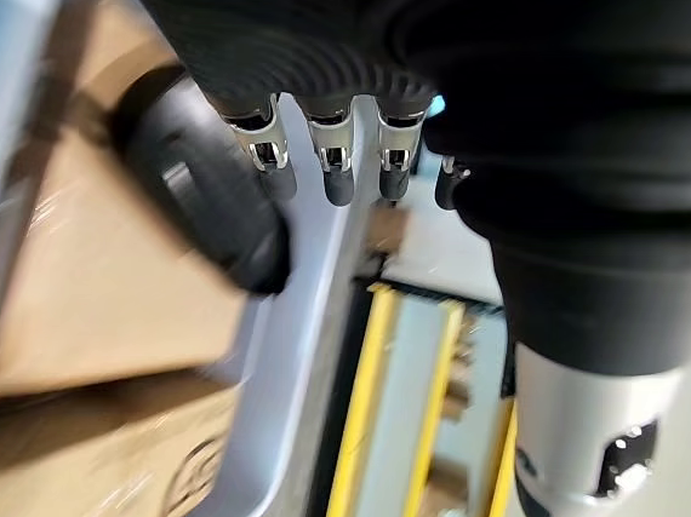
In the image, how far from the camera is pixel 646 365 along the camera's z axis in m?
0.06

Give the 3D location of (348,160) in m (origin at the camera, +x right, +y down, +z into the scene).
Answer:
(0.002, -0.047, 0.184)

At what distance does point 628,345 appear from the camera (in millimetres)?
60

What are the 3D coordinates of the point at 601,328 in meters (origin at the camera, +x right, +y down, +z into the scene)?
(0.042, 0.012, 0.061)

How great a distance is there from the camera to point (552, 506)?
0.257ft

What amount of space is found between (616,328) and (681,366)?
0.050 ft

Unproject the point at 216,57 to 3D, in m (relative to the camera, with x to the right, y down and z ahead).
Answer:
(-0.031, -0.048, 0.095)

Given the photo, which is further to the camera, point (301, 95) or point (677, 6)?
point (301, 95)

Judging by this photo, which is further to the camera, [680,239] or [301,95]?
[301,95]

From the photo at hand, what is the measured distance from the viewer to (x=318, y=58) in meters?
0.08

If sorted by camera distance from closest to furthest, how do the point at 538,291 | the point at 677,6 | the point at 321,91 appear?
the point at 677,6
the point at 538,291
the point at 321,91

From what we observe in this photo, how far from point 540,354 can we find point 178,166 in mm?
267

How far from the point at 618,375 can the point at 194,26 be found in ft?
0.35

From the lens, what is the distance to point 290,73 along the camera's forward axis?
92 millimetres

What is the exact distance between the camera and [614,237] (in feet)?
0.18

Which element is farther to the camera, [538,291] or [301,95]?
[301,95]

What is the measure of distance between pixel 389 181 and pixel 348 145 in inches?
1.33

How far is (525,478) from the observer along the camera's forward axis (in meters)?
0.08

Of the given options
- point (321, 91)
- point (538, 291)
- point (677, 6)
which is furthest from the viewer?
point (321, 91)

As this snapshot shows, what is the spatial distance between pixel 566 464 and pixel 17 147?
0.898ft

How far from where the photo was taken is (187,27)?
0.275 feet

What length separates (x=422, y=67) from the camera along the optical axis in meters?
0.07
